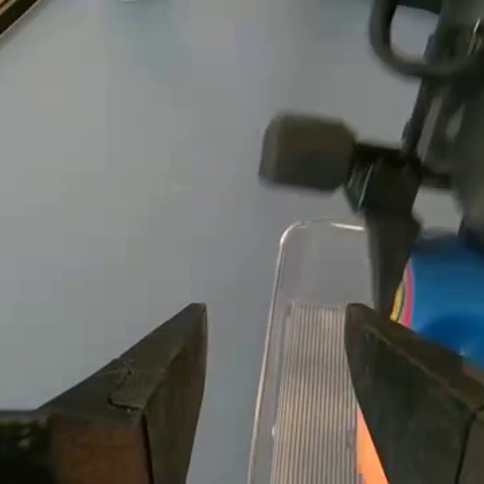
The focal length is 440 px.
Q: If someone wants the gripper to touch the blue cup @ [476, 316], which way, left or right, should they move it in the camera's view?
A: right
Q: For the quickest grab of the blue cup @ [476, 316], should the gripper parked at the right or left edge of the picture be used?
A: right
Q: From the middle of the image, which direction, right or left, should a sideways sweep go so that it meets the basket @ [321, 351] on its way to the border?
A: right
